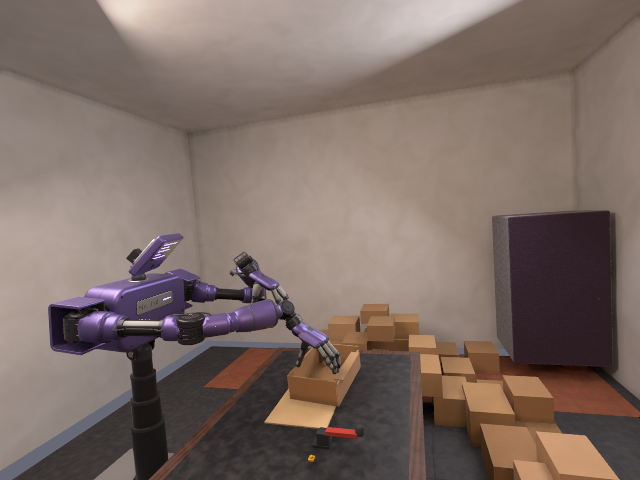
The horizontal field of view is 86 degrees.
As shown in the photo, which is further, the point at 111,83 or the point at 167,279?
the point at 111,83

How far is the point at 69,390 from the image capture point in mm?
3011

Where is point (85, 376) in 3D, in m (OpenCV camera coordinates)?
(-2.175, 1.266, 3.161)

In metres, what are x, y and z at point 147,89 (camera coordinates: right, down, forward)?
(-1.634, -1.426, 3.229)

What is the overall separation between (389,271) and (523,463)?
2560mm

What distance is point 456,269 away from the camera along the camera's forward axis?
401.5 centimetres

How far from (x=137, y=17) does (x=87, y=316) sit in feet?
6.069

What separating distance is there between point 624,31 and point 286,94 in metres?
2.924

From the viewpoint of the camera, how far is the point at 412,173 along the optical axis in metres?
4.058

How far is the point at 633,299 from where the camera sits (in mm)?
2785

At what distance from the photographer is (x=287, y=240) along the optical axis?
454.5 cm

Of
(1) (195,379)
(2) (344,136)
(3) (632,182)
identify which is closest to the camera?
(3) (632,182)

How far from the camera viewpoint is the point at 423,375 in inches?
104.37

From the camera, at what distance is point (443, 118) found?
154.30 inches

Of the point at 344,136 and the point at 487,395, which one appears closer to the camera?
the point at 487,395

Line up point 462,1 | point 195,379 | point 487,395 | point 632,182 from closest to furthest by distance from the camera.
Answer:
point 462,1 → point 487,395 → point 632,182 → point 195,379

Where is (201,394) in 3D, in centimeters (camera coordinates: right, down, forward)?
(-118.4, 154.4, 340.5)

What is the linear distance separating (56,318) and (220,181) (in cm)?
343.0

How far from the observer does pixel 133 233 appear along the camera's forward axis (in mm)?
3792

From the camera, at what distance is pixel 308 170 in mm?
4390

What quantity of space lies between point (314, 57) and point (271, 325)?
2275 mm

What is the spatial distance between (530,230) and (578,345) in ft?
3.686

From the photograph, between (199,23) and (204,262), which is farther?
(204,262)
